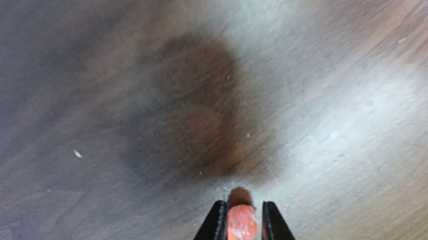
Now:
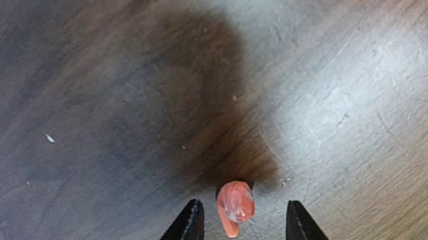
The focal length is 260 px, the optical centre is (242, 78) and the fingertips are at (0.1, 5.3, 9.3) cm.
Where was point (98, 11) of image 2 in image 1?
[134, 50]
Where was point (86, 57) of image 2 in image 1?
[120, 88]
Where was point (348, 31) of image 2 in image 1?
[349, 84]
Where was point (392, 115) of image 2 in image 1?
[382, 156]
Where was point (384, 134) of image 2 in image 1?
[374, 172]
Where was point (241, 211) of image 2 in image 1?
[246, 230]
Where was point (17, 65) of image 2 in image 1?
[52, 85]
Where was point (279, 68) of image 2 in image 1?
[288, 113]
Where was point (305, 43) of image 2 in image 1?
[311, 93]
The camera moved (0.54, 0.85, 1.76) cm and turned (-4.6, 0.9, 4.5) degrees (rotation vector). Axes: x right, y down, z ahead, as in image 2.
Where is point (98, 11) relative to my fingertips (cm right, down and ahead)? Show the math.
In image 1: (134, 50)
Lens distortion: too large to triangulate
Depth by eye ≈ 8.7 cm
Right of the camera ≈ -5.5 cm
Down from the camera ≈ -2.5 cm
From the fingertips = (right, down, depth) - fingertips = (-5.5, -2.5, 8.7) - (0.1, 5.3, 9.3) = (-5.6, -7.8, -0.6) cm
Between the fingers? no
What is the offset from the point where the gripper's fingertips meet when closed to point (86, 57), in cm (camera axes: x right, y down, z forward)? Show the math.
In image 1: (120, 88)
Lens distortion: too large to triangulate
Depth by eye ≈ 9.0 cm
Right of the camera ≈ -6.1 cm
Down from the camera ≈ -0.8 cm
From the fingertips = (right, down, depth) - fingertips = (-6.1, -0.8, 9.0) - (0.1, 5.3, 9.3) = (-6.2, -6.1, -0.3) cm
Between the fingers? no
